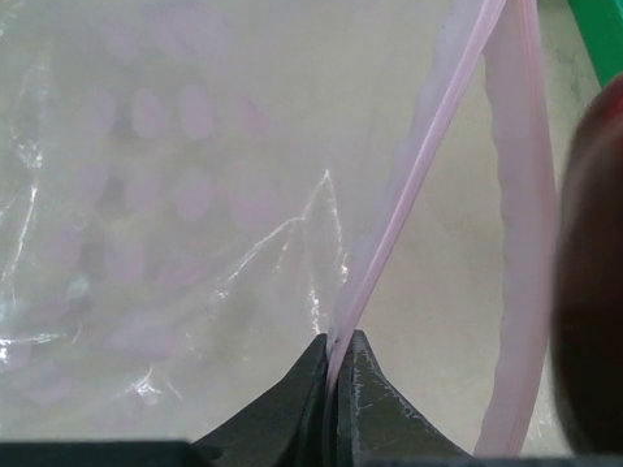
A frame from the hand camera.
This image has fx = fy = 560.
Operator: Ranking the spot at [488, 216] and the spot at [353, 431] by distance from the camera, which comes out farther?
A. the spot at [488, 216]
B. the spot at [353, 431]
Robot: A.
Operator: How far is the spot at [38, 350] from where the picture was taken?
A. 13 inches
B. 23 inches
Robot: A.
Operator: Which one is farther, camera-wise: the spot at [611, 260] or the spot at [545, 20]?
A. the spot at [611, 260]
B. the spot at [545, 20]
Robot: B.
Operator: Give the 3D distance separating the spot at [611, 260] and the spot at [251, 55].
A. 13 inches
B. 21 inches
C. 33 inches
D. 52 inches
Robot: A.
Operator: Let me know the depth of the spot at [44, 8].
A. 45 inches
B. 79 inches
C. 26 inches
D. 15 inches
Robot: D.
